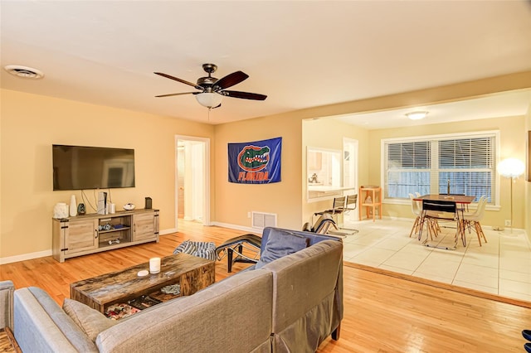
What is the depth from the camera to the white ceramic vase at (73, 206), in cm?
428.9
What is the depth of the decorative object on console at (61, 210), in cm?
415.2
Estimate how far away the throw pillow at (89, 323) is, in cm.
112.0
